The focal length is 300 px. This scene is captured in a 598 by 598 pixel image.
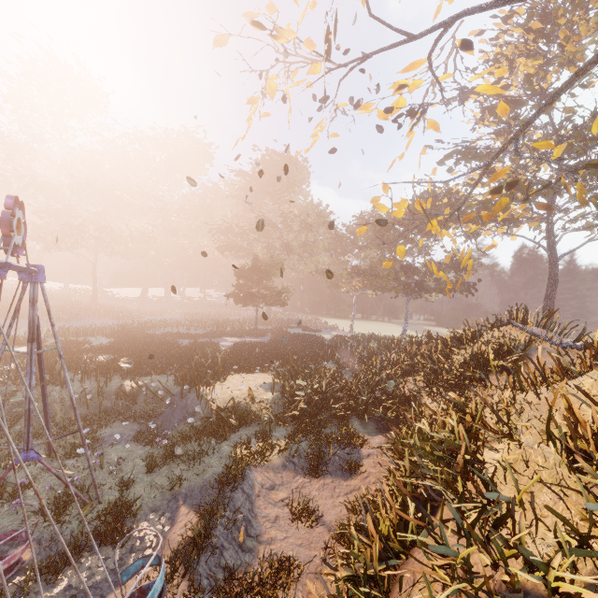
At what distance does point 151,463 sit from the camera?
941 centimetres

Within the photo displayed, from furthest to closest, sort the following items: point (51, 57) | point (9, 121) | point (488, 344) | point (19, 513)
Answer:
point (9, 121) → point (51, 57) → point (488, 344) → point (19, 513)

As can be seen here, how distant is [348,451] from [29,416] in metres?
9.42

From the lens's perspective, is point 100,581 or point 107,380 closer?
point 100,581

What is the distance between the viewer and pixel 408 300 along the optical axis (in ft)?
134

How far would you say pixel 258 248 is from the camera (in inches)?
2181

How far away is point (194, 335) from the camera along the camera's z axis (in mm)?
30781

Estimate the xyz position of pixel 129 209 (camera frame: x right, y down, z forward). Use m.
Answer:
(-29.80, -15.68, 52.53)

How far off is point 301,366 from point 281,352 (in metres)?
6.51

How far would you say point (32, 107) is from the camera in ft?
159

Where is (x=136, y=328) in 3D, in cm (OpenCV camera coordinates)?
(-1852, 336, 3416)

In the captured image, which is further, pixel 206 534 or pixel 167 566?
pixel 206 534

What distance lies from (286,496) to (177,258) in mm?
79136

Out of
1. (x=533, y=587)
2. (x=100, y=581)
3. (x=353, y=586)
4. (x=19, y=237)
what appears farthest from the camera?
(x=100, y=581)

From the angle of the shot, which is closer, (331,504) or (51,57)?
(331,504)

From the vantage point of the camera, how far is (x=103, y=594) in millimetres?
5879

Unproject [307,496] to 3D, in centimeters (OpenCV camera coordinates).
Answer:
(27, 591, 894)

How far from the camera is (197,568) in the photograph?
20.2 feet

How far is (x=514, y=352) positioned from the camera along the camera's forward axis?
11.2 metres

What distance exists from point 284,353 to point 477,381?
14.9 meters

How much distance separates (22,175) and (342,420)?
5389cm

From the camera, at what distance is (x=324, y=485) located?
9.42m

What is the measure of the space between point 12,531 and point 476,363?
45.8ft
